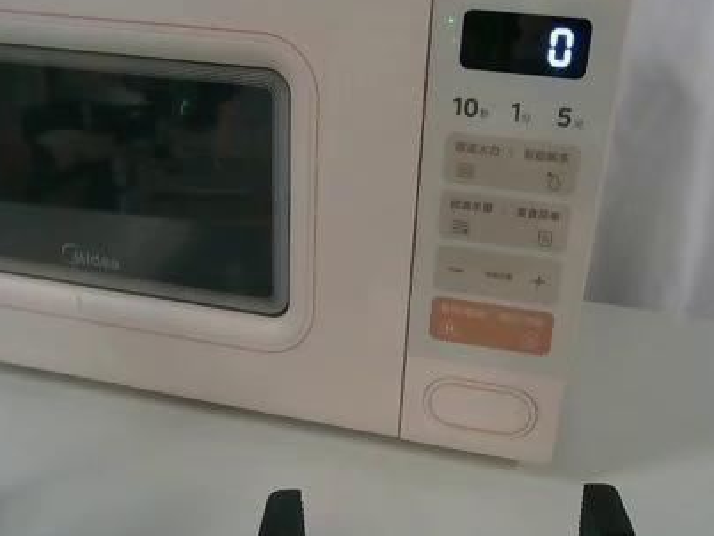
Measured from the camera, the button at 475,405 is 35.3 cm away.
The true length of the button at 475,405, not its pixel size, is 5.6 cm.
